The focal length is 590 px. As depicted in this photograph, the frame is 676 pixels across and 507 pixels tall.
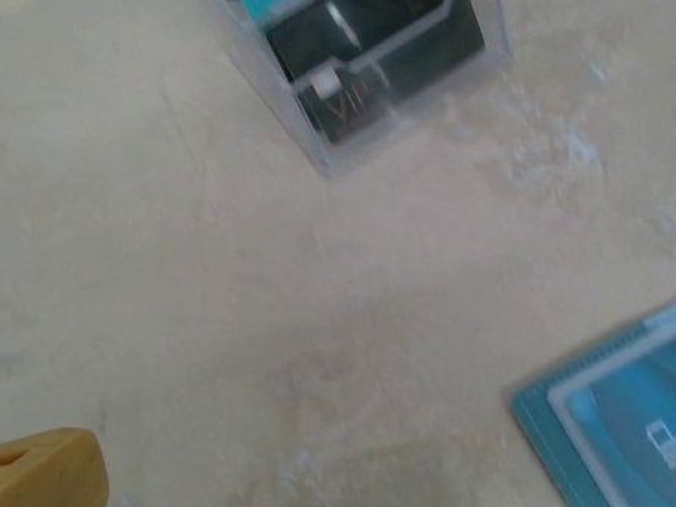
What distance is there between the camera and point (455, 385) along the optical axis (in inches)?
8.56

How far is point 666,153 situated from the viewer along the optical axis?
0.776 feet

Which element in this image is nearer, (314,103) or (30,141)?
(314,103)

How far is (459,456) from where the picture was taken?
20.8 cm

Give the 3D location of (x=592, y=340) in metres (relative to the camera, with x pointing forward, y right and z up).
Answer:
(0.214, 0.096, -0.033)

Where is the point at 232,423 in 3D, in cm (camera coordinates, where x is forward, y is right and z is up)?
(22.7, -4.0, -6.5)

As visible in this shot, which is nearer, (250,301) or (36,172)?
(250,301)

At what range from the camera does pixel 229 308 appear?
24.5 centimetres

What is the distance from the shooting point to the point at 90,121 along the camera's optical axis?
0.296m

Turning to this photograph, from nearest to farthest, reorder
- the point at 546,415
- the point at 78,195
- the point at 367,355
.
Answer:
the point at 546,415, the point at 367,355, the point at 78,195

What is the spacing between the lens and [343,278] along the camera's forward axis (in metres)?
0.241

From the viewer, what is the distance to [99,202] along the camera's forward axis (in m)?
0.277

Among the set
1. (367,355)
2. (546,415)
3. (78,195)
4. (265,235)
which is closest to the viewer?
(546,415)

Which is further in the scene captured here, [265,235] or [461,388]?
[265,235]

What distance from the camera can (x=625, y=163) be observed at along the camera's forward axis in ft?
0.781

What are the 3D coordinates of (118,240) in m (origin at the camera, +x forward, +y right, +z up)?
(0.267, -0.097, 0.006)

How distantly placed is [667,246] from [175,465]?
20.9cm

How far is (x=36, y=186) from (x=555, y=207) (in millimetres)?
240

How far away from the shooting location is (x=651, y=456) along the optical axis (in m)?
0.189

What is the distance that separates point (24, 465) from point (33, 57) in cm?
29.9

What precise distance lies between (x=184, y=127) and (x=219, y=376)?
0.122 meters

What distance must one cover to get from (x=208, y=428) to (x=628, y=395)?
155mm

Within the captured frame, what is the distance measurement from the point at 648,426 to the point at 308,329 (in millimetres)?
128
